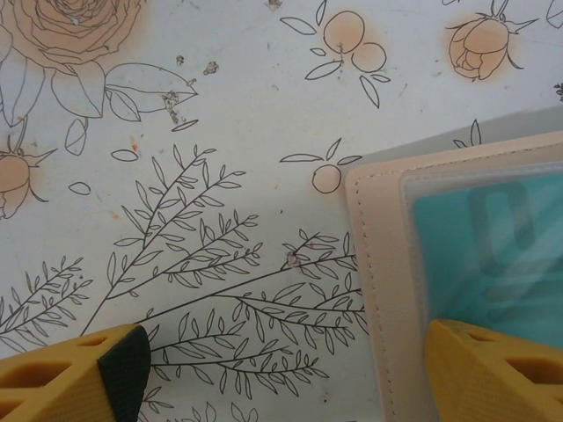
- point column 248, row 236 z-depth: 9.8 centimetres
- point column 81, row 93 range from camera: 9.7 centimetres
- distance from camera to point column 343, row 301: 9.8 centimetres
- camera depth of point column 47, row 45: 9.7 centimetres
- distance from camera to point column 411, row 303: 9.5 centimetres
- distance camera to point column 367, row 173: 9.8 centimetres
